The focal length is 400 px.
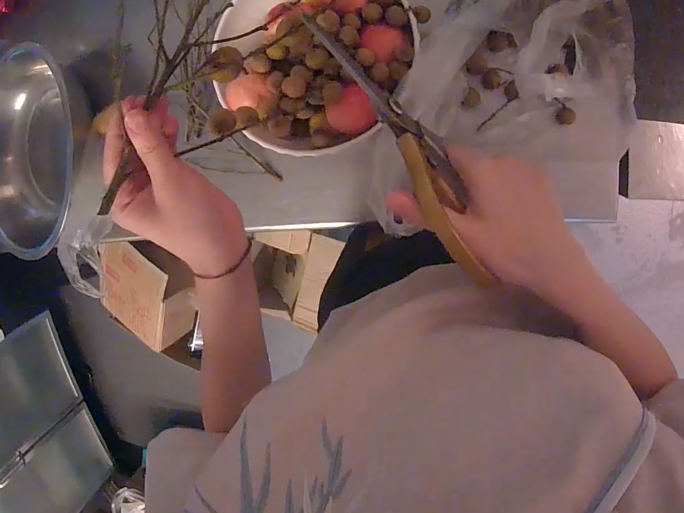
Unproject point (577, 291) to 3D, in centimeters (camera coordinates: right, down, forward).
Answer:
(15.7, 2.3, 23.4)

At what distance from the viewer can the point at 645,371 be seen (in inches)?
9.00

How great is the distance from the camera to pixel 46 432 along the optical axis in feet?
4.96

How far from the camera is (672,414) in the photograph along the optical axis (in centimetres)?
19.8

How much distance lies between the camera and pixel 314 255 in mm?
1173

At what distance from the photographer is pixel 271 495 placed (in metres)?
0.18

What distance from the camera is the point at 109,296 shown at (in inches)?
46.60

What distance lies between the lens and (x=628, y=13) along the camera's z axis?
1.107ft

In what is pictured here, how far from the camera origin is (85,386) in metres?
1.93

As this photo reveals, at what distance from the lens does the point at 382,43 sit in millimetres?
386

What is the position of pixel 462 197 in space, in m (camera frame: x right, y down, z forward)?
(0.075, -0.037, 0.240)
